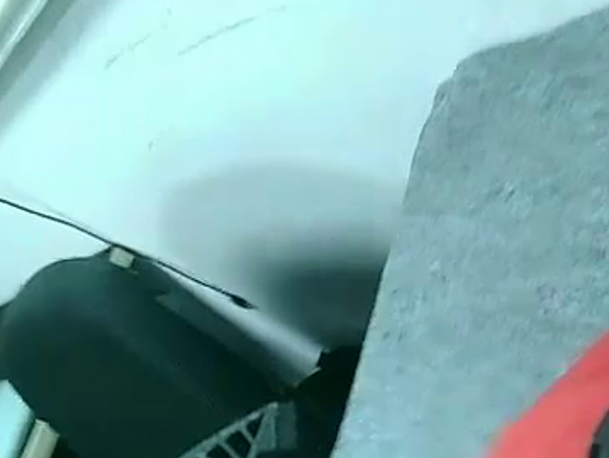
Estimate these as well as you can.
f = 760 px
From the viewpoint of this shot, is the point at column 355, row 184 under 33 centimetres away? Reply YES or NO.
NO.
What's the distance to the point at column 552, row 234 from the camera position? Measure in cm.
I'd estimate 39.6 centimetres.
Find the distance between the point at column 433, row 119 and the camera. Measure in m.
It's 0.545 metres away.
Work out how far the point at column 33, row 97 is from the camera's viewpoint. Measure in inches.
Around 30.2 inches.
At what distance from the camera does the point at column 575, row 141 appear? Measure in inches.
It's about 16.4 inches away.
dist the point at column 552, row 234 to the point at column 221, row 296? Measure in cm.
About 69.8 centimetres.
